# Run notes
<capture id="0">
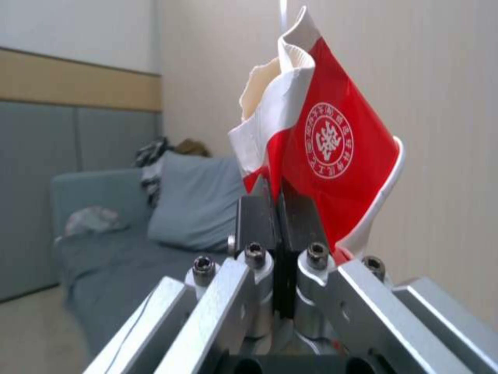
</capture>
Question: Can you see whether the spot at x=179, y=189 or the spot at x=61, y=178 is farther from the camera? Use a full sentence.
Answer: Between the spot at x=179, y=189 and the spot at x=61, y=178, the one lying at greater depth is the spot at x=61, y=178.

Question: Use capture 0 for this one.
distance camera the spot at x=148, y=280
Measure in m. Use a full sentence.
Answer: The distance from the camera to the spot at x=148, y=280 comes out to 0.89 m.

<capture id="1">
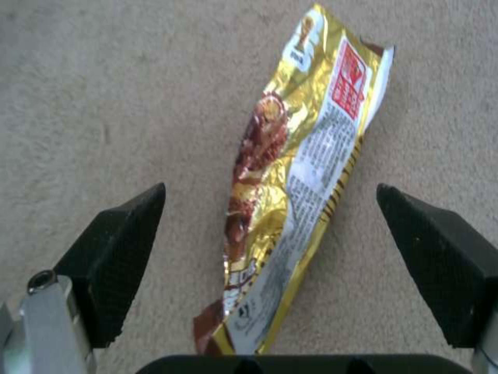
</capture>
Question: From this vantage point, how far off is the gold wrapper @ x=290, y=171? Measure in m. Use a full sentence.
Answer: Measured from the camera, the gold wrapper @ x=290, y=171 is 0.15 m away.

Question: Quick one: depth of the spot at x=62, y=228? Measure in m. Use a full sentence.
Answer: The distance from the camera to the spot at x=62, y=228 is 0.17 m.

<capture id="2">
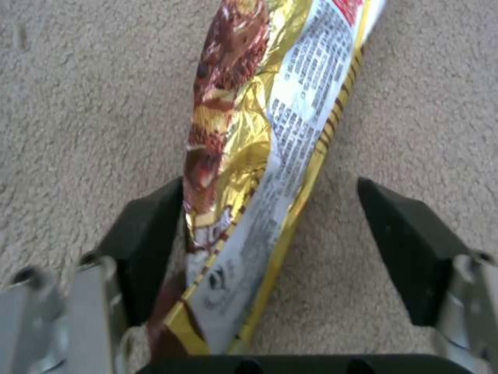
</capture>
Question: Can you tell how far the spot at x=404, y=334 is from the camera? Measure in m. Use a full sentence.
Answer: Measured from the camera, the spot at x=404, y=334 is 0.12 m away.

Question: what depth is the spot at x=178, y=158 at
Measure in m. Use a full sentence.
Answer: The distance from the camera to the spot at x=178, y=158 comes out to 0.13 m.

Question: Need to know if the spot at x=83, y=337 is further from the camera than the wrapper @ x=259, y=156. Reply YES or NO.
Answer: NO

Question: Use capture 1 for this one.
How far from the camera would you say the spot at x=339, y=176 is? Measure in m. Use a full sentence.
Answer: The distance from the camera to the spot at x=339, y=176 is 0.16 m.

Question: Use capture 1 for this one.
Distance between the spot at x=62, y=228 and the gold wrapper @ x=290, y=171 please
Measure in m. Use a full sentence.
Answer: Measured in 3D, the distance from the spot at x=62, y=228 to the gold wrapper @ x=290, y=171 is 0.16 m.

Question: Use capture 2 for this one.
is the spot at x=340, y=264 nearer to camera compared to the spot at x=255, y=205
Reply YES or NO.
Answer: NO

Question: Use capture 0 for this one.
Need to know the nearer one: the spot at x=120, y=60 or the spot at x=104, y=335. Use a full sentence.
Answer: Between the spot at x=104, y=335 and the spot at x=120, y=60, the nearer to the camera turns out to be the spot at x=104, y=335.

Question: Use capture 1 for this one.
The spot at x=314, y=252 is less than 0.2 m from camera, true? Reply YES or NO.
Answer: YES

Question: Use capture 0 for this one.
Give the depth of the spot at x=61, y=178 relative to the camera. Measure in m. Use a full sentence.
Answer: The camera is separated from the spot at x=61, y=178 by 1.52 m.

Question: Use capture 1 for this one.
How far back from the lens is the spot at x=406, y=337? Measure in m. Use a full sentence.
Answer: Measured from the camera, the spot at x=406, y=337 is 0.15 m away.

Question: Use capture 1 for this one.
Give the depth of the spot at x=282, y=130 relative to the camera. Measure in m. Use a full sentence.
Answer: The spot at x=282, y=130 lies at roughly 0.16 m from the camera.

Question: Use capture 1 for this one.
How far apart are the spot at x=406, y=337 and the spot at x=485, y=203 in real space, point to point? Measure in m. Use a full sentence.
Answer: The vector from the spot at x=406, y=337 to the spot at x=485, y=203 has a length of 0.09 m.

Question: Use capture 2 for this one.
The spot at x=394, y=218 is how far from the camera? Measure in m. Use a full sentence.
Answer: Measured from the camera, the spot at x=394, y=218 is 0.10 m away.

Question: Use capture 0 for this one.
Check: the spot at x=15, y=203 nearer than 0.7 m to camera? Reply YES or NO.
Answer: NO

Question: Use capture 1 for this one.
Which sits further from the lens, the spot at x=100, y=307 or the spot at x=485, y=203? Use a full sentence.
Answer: Between the spot at x=485, y=203 and the spot at x=100, y=307, the object deeper in the scene is the spot at x=485, y=203.

